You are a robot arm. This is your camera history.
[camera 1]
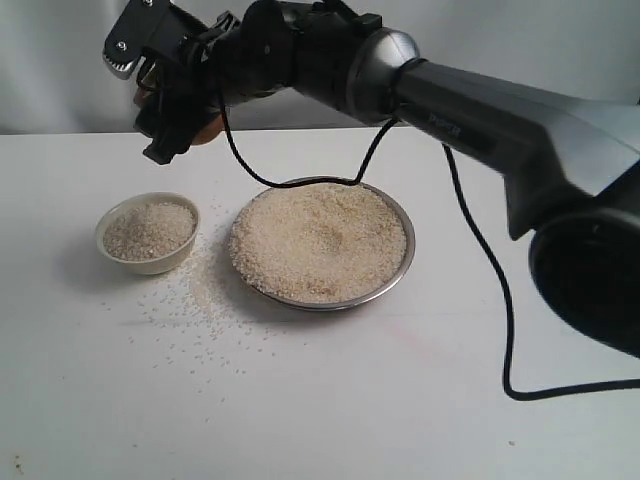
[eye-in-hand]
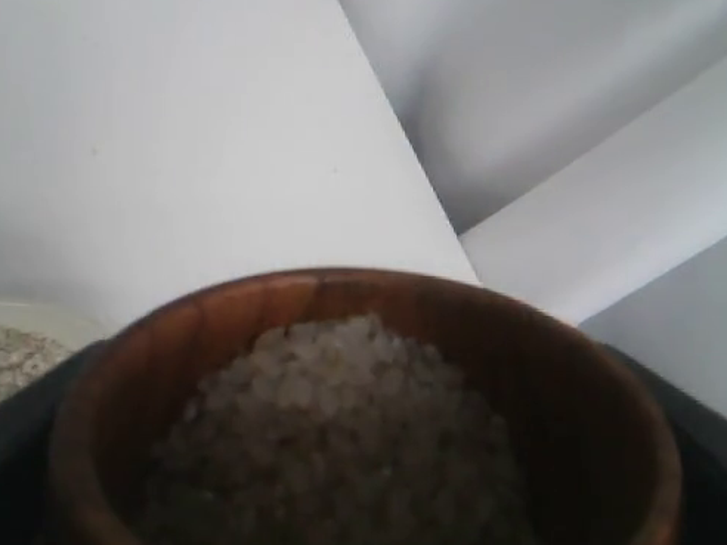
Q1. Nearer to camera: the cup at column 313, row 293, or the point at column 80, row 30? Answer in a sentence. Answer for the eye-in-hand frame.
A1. The cup at column 313, row 293 is the nearer one.

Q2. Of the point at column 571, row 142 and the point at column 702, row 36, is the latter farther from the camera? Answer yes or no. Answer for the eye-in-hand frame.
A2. No.

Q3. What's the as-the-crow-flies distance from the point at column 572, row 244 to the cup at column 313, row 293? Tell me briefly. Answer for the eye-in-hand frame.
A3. Straight line: 0.302 metres.

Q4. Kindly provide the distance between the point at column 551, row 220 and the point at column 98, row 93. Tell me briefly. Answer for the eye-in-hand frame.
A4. Straight line: 0.257 metres.

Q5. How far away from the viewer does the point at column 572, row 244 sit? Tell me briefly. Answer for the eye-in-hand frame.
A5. Somewhere near 0.398 metres.

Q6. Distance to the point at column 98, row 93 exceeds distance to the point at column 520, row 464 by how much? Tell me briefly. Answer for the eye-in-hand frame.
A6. Looks like 0.265 metres.

